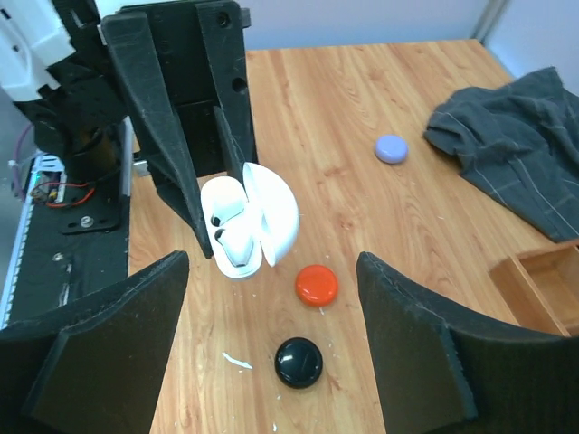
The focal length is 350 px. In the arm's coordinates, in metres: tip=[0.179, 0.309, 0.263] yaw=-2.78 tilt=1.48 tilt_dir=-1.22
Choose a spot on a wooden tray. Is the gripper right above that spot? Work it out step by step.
Wooden tray: at (539, 309)
Where the gripper would land: (271, 260)
Gap right in the picture ≈ 0.300 m
Gap up in the picture ≈ 0.063 m, ignoring height (the point only appears below the landing spot because of the viewpoint)
Picture right, in the arm's axes = (cos(yaw), sin(yaw)) = (cos(-2.78), sin(-2.78)) = (-0.935, -0.354)
Picture up, in the arm's axes = (-sin(yaw), cos(yaw)) = (0.354, -0.935)
Move = gap right × picture right + gap up × picture up = 0.300 × (-0.935, -0.354) + 0.063 × (0.354, -0.935) = (-0.258, -0.165) m
New position = tip + move = (0.179, 0.309) + (-0.258, -0.165) = (-0.079, 0.144) m
Length of the move = √((-0.258)² + (-0.165)²) = 0.306 m
Lined up (within 0.02 m)? 0.306 ≥ 0.02, so no
